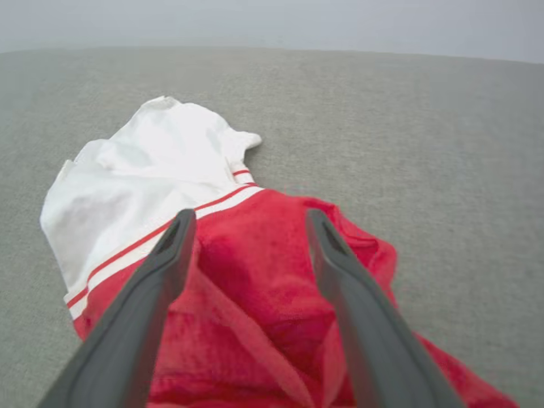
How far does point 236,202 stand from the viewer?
0.562ft

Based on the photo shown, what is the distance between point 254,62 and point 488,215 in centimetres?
28.8

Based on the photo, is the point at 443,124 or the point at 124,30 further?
the point at 124,30

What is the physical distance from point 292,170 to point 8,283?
23.3 centimetres

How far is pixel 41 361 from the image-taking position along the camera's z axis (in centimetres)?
16.0

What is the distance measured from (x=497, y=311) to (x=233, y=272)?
157mm

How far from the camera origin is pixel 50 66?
14.59 inches

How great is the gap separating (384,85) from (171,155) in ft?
0.753

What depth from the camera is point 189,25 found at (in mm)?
505

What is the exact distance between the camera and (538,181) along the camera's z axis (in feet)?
0.728

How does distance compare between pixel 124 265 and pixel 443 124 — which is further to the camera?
pixel 443 124

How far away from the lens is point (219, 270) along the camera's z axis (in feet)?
0.485

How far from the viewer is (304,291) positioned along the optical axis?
5.70 inches

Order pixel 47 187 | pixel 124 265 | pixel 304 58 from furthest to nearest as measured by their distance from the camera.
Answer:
pixel 304 58 > pixel 47 187 > pixel 124 265

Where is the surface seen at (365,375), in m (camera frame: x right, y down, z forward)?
(0.021, 0.038, 0.063)

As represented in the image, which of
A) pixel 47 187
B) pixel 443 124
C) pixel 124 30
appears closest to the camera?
pixel 47 187

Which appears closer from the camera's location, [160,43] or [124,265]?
[124,265]

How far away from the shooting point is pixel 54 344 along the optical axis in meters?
0.164

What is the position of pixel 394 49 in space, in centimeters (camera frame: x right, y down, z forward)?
(21.0, -26.7, 48.7)

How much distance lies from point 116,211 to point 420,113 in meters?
0.273

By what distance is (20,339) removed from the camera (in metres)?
0.165

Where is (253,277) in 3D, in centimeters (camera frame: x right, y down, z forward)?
(-1.0, 3.9, 14.7)

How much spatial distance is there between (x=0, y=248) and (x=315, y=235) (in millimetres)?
253
